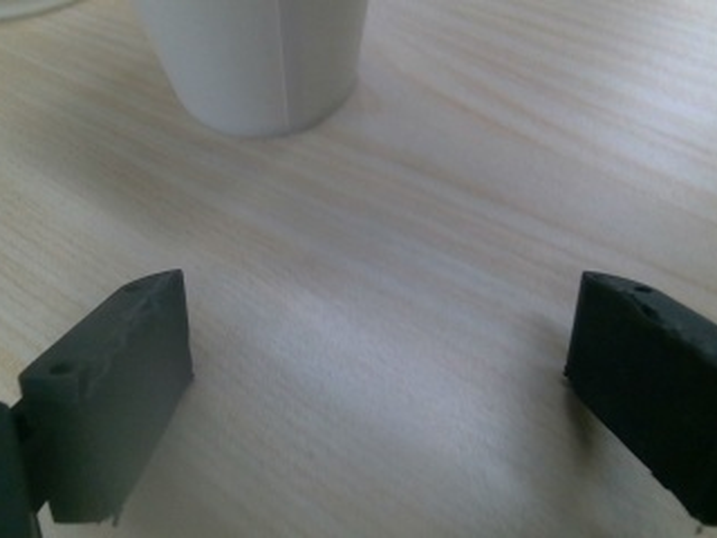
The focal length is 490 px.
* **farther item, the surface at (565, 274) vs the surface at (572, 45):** The surface at (572, 45)
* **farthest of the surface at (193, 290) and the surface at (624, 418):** The surface at (193, 290)
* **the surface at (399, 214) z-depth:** 126 millimetres
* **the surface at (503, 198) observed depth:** 129 millimetres
